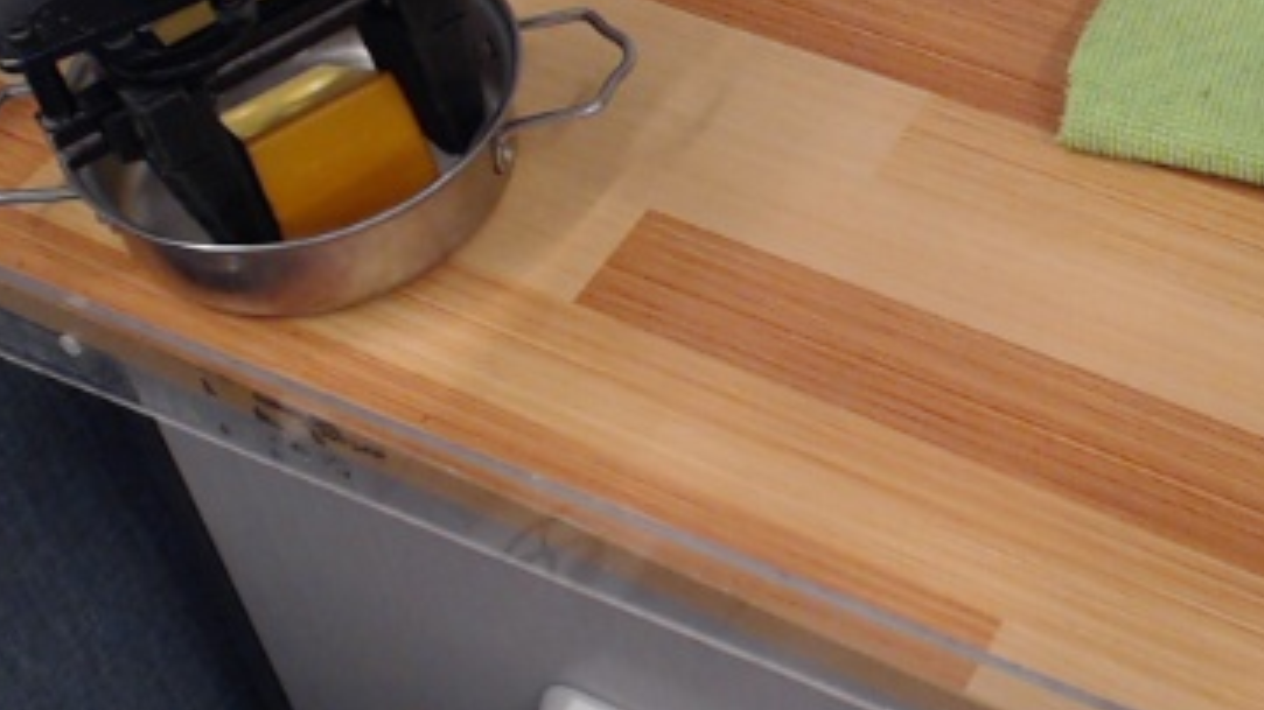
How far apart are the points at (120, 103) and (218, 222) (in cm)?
3.3
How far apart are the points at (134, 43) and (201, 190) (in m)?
0.032
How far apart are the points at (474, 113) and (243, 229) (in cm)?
5.5
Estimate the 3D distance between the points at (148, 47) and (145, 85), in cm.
0.8
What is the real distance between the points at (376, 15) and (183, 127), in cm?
5.7
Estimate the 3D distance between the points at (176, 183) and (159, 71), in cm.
2.3
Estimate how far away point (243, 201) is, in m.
0.435
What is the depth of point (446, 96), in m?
0.457
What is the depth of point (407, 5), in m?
0.440
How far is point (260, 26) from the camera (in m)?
0.430
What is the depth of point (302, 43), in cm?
43.8
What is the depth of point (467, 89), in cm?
46.0
